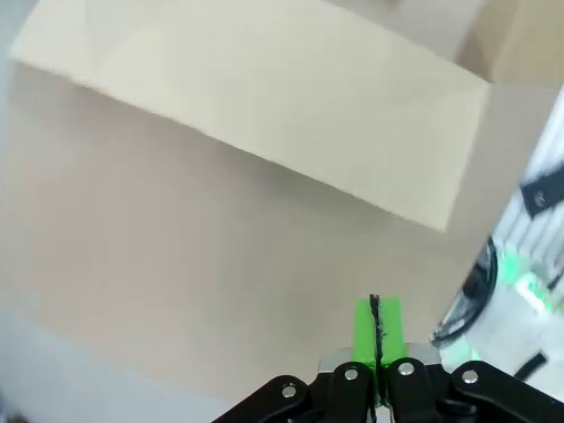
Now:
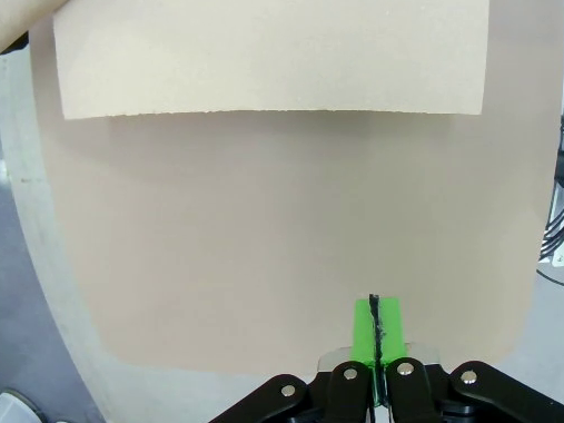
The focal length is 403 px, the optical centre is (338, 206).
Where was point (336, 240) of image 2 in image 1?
[244, 271]
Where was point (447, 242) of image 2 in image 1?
[344, 310]
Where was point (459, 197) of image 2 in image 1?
[370, 275]
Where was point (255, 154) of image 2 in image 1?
[202, 164]
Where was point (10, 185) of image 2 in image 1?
out of view
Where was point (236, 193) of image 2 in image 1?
[171, 192]
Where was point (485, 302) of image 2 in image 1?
hidden
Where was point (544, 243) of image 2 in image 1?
[432, 340]
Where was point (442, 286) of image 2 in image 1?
[325, 347]
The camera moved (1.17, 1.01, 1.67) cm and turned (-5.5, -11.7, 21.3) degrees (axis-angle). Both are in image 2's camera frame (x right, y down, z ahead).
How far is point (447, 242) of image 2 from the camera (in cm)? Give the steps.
In image 1: (344, 310)
Lens distortion: small
Without the rotation = (344, 310) rotated by (5.5, 11.7, -21.3) degrees = (456, 248)
Disparity in x = 456 − 447 = 9 px, too small to triangulate
Depth by eye ≈ 43.5 cm
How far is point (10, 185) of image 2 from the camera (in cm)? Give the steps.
In image 1: out of view, so can't triangulate
Depth by eye ≈ 135.2 cm
